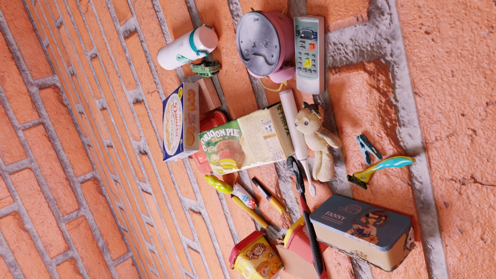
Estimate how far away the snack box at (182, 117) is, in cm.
96.0
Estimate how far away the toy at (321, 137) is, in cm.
66.0
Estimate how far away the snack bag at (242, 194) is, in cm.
98.2
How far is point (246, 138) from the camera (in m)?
0.768
